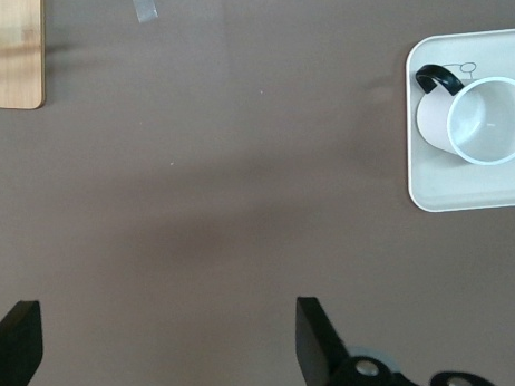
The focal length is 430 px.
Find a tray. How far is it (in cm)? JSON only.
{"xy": [444, 184], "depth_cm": 55.0}
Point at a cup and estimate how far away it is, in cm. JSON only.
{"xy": [481, 121], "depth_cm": 53.9}
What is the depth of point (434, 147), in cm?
54.4
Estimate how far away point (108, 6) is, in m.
0.528
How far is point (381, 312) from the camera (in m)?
0.580
